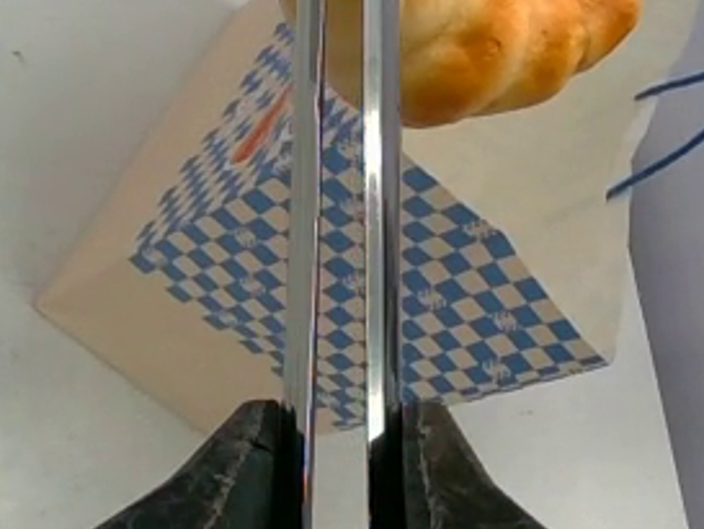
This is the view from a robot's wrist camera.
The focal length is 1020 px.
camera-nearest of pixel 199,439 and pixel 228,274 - pixel 228,274
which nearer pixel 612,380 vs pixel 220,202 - pixel 220,202
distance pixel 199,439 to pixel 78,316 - 11 centimeters
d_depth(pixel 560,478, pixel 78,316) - 26 centimeters
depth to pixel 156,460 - 58 centimeters
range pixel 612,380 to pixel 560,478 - 12 centimeters
